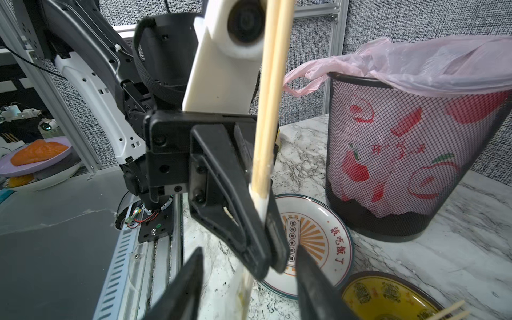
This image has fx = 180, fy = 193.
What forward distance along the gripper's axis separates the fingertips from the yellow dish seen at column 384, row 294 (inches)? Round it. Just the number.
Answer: 4
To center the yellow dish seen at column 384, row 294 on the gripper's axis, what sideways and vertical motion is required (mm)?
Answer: right by 197 / down by 198
